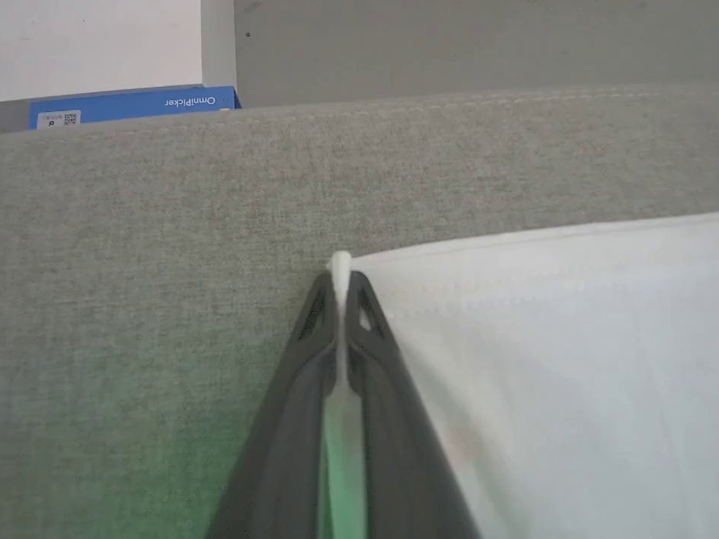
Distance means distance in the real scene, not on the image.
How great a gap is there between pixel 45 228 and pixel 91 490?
0.234 ft

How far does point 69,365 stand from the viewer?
91 mm

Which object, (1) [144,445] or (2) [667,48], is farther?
(2) [667,48]

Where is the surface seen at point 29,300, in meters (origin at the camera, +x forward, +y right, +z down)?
(0.093, -0.090, 0.009)

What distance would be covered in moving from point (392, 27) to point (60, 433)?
0.564 meters

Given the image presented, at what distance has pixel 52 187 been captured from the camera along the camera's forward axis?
100mm

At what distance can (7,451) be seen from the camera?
8.5 centimetres

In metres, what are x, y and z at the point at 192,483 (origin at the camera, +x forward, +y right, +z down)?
(0.088, -0.041, 0.053)

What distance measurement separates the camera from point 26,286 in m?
0.093

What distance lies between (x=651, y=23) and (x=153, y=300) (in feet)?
2.426

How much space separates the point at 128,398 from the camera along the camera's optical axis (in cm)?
9.1

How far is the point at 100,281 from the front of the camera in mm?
96

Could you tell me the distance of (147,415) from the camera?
0.091 metres

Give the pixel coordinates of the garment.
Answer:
[601,361]

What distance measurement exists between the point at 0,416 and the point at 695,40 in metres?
0.821

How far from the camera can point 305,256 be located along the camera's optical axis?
0.337ft

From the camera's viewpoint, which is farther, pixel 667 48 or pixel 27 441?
pixel 667 48
